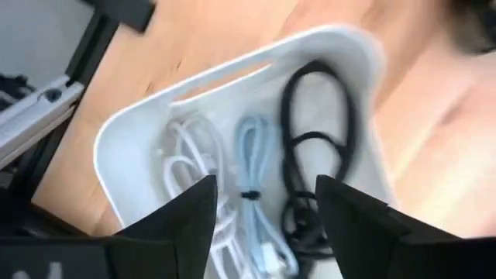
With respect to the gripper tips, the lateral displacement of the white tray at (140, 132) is 8.8 centimeters left.
